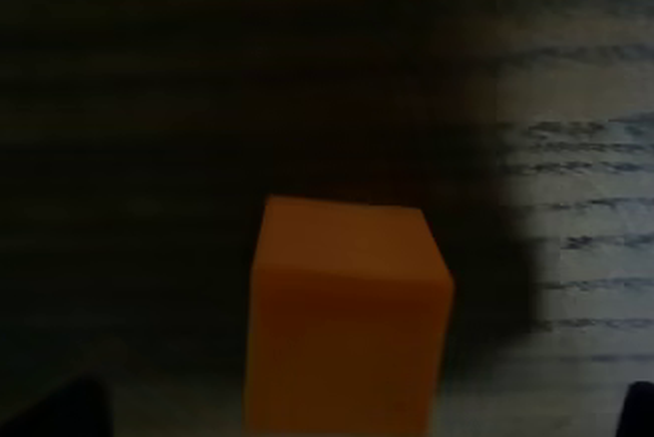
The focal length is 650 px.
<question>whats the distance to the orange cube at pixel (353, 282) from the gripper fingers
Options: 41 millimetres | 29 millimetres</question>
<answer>29 millimetres</answer>
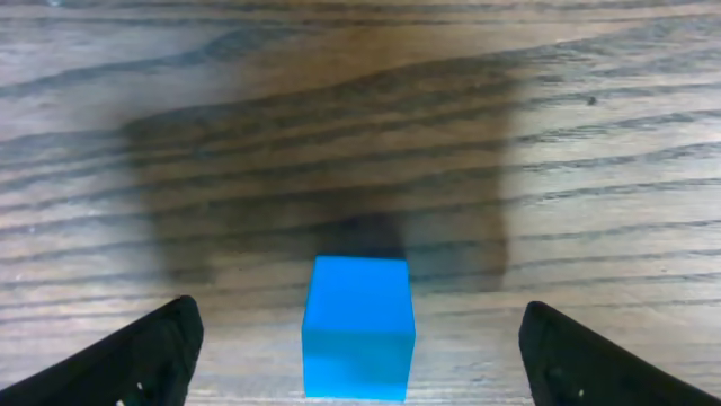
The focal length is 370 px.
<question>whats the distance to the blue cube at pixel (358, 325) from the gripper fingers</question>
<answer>14 millimetres.</answer>
